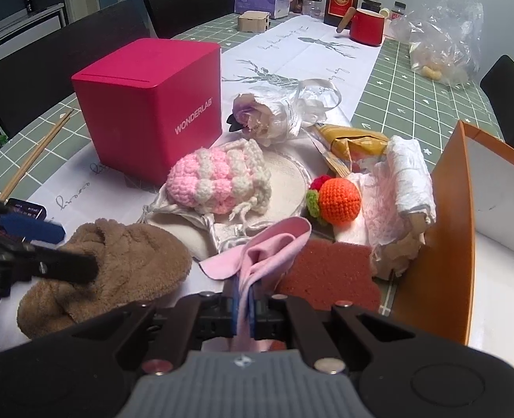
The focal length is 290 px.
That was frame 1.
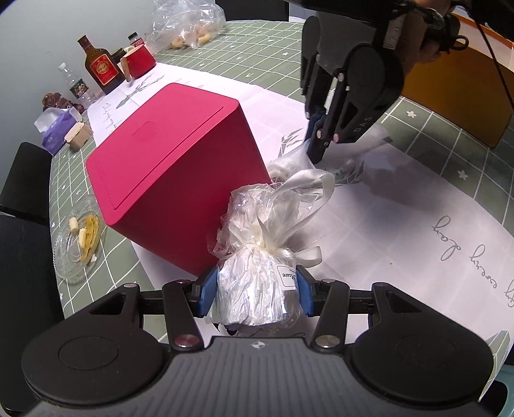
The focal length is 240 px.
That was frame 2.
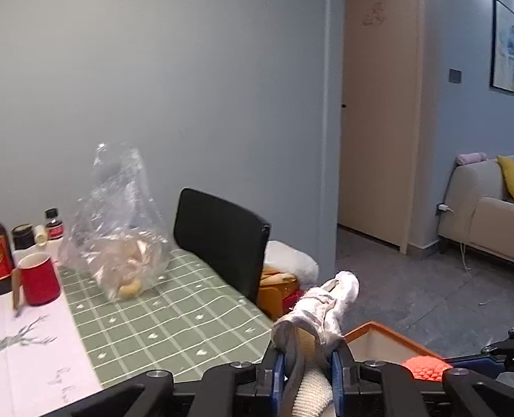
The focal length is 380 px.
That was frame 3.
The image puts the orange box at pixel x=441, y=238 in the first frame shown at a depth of 174 millimeters.
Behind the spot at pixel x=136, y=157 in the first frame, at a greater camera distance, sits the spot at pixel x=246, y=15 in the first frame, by 367 millimeters.
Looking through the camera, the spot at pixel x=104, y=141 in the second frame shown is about 184 millimeters away.
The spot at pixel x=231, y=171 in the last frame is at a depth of 1318 millimeters.
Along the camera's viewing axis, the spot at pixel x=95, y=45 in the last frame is 935 millimeters out.
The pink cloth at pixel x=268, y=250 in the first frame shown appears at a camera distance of 153 millimeters.
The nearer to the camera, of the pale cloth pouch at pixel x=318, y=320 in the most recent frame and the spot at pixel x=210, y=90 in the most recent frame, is the pale cloth pouch at pixel x=318, y=320 in the most recent frame.
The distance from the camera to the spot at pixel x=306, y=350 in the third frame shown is 131 millimeters.
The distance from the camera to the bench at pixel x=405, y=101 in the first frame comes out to 459 millimeters.
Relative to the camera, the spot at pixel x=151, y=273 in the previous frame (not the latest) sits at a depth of 238 millimeters.
